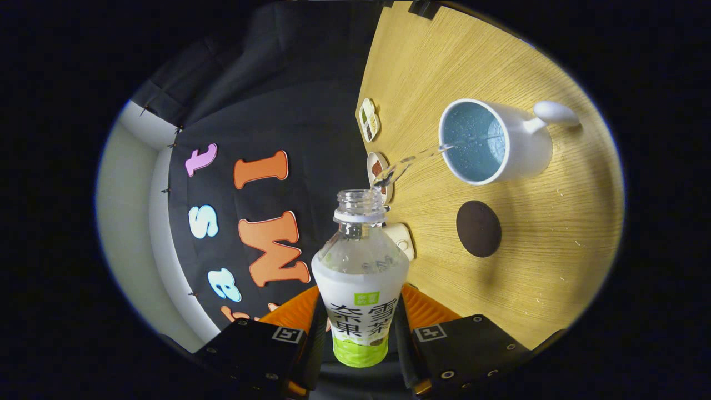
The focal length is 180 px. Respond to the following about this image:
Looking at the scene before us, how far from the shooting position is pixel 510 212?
0.583 feet

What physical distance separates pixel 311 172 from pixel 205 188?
65.7cm

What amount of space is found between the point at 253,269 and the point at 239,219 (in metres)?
0.283

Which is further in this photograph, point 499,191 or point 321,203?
point 321,203

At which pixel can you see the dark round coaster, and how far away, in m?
(477, 228), 0.243 m

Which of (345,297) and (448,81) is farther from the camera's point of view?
(448,81)

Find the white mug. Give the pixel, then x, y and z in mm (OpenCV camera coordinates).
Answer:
(494, 141), at (152, -84, 151)

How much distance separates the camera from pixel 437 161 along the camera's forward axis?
0.323m

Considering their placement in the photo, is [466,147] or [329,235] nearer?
[466,147]

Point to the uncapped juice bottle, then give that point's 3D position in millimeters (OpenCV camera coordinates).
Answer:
(360, 289), at (0, 51, 90)

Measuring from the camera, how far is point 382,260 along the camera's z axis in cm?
9.9

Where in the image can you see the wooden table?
(555, 233)

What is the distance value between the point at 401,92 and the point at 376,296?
48.0 centimetres

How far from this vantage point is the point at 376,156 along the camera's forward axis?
598mm

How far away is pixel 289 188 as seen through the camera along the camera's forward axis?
775mm

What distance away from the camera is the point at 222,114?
795 millimetres

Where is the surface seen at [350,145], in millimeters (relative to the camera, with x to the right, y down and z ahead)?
(-47, -337, 820)

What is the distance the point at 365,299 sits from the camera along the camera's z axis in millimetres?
93

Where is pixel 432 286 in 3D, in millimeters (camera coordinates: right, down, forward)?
(197, 248, 422)

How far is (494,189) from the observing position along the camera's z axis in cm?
20.2

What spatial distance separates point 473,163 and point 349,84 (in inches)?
42.76
